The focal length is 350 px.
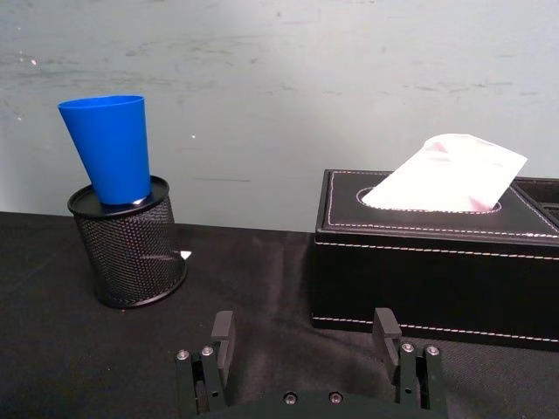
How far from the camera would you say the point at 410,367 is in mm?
130

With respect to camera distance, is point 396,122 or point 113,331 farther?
point 396,122

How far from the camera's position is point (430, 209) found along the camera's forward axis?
0.905ft

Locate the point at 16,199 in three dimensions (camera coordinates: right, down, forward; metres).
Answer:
(-0.670, -0.027, 0.868)

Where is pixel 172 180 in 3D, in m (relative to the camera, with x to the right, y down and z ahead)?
(-0.230, -0.065, 0.744)

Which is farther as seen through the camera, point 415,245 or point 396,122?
point 396,122

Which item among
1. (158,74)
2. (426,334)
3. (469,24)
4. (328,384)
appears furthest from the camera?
(158,74)

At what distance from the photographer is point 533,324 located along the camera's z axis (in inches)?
9.88

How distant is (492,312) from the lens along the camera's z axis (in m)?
0.25

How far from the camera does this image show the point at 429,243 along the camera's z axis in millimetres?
234

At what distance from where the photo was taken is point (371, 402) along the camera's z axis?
0.340 ft

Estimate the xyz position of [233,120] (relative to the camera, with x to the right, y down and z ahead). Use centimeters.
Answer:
(-8.6, -17.0, 65.3)

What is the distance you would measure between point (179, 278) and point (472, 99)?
0.53 m

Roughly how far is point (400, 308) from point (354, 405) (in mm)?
177

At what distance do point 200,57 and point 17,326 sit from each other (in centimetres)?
49.7

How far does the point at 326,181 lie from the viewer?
1.094 ft

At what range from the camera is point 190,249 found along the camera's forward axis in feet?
1.30

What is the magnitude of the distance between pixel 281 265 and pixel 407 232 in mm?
155

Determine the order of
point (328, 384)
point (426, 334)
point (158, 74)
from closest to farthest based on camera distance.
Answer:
point (328, 384)
point (426, 334)
point (158, 74)

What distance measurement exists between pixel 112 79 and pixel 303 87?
375mm

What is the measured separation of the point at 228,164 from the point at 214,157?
0.104ft

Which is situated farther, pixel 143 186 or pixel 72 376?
pixel 143 186

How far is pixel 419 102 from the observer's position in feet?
1.89
